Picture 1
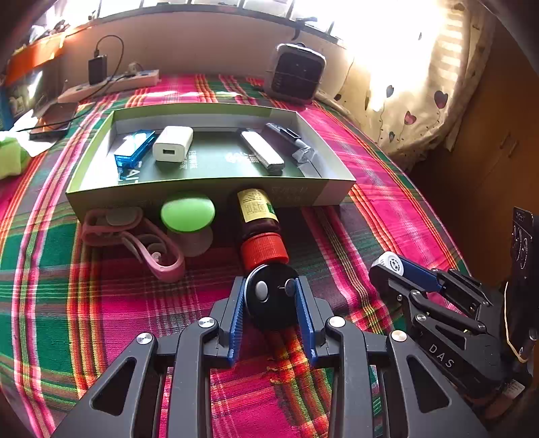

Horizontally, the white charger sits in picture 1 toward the left.
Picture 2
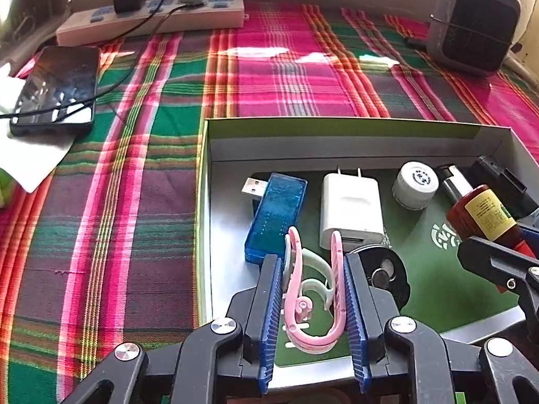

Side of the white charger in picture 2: right.
